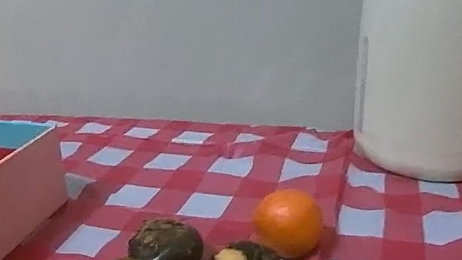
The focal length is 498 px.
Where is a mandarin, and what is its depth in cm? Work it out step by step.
Position in the image: (287, 223)
Edge pixels: (258, 202), (321, 242)
Span in pixels = √((321 − 258)² + (242 − 202)²) = 75 px
Physical span ≈ 4.1 cm
Depth = focal length × physical span ÷ span in pixels = 498 × 4.1 ÷ 75 = 27.2 cm
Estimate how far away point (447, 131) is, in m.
0.357
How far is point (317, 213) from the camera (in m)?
0.272
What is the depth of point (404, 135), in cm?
36.7
